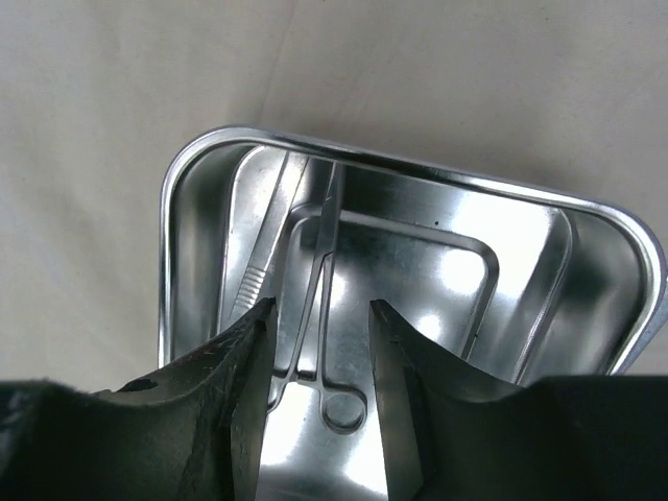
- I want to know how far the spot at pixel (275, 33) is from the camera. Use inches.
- The camera is 5.9 inches from the spot at pixel (275, 33).
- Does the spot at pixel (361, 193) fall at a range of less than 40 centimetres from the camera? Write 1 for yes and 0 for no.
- 1
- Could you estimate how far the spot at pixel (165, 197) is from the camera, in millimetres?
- It's roughly 134 millimetres from the lens.
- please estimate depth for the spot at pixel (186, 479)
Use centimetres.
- 6.2 centimetres, roughly.
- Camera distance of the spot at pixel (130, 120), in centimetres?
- Roughly 16.8 centimetres from the viewpoint.
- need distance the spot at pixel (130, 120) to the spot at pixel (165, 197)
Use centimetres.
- 5.8 centimetres
